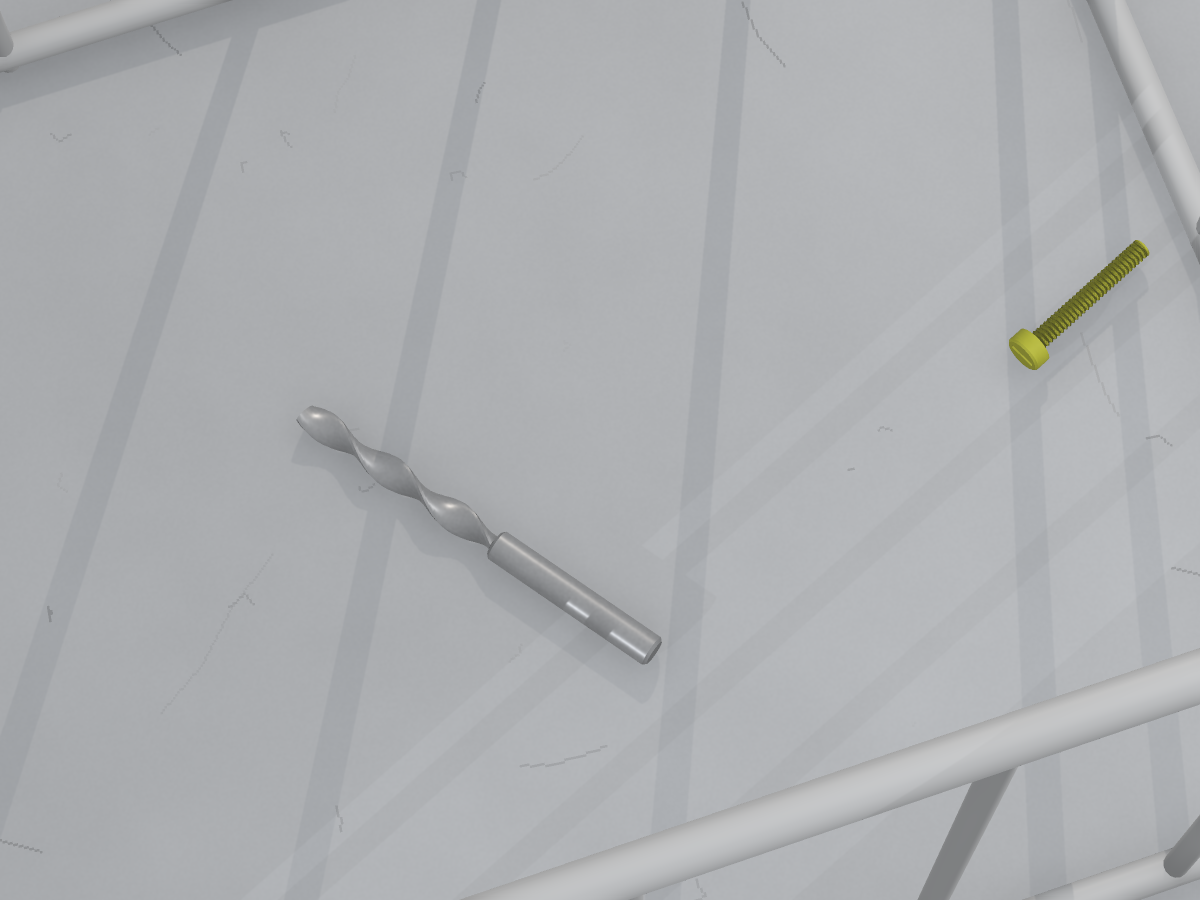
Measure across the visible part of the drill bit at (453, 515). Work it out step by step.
True size ≈ 8.0 cm
Opposite edges: (302, 412), (655, 653)
Size in the image = √((655 - 302)² + (653 - 412)²) = 427 px
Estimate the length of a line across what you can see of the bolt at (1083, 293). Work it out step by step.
True size ≈ 3.3 cm
Opposite edges: (1018, 359), (1137, 240)
Size in the image = √((1137 - 1018)² + (359 - 240)²) = 168 px
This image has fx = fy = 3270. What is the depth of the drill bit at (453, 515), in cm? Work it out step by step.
Depth = focal length · true size / size in the image = 3270 · 8.0 / 427 = 61.3 cm
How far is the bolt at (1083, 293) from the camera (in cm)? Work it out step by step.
Depth = focal length · true size / size in the image = 3270 · 3.3 / 168 = 64.2 cm
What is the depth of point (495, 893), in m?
0.40
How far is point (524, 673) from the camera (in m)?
0.59
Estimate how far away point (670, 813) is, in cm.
58.3
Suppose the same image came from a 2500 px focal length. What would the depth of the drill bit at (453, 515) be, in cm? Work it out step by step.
Depth = focal length · true size / size in the image = 2500 · 8.0 / 427 = 46.8 cm
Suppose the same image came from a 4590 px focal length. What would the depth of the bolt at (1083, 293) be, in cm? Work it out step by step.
Depth = focal length · true size / size in the image = 4590 · 3.3 / 168 = 90.2 cm
